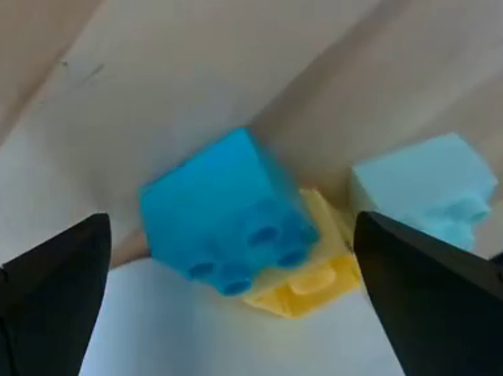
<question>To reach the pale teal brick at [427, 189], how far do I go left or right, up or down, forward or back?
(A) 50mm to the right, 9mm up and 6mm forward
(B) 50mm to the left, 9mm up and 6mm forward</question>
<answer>(A) 50mm to the right, 9mm up and 6mm forward</answer>
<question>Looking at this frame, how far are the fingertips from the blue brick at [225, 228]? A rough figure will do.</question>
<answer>21mm</answer>
